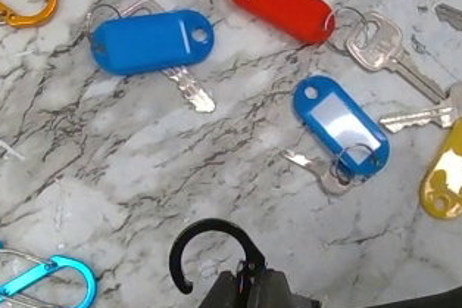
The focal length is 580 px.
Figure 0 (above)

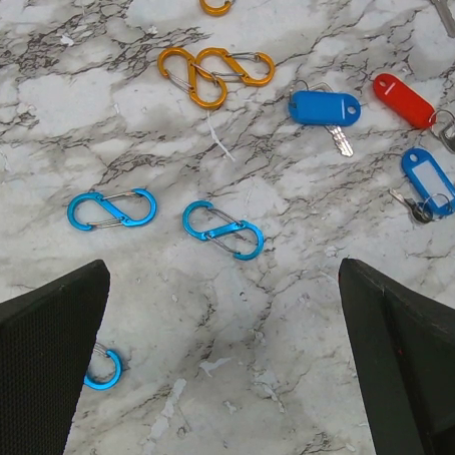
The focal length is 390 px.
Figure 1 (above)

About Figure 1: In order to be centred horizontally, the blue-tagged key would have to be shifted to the left.
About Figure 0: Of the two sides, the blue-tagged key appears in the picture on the left.
